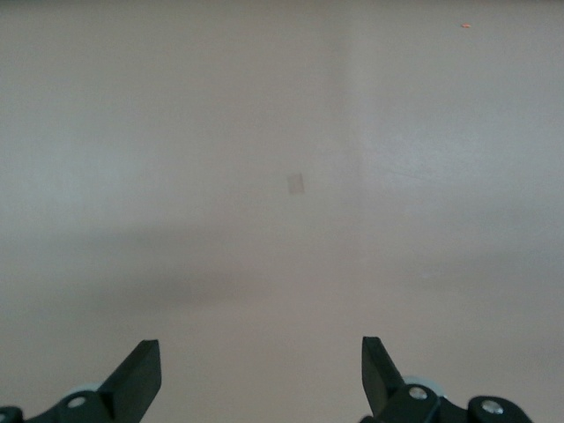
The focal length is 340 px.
Input: At what distance from the camera does pixel [96, 55] appear?
Output: 47.8 cm
Input: Guess how far pixel [163, 213] is from the lens.
Output: 50.4 cm
Input: Say how far pixel [163, 213] is from pixel [212, 215].
Output: 7.3 cm
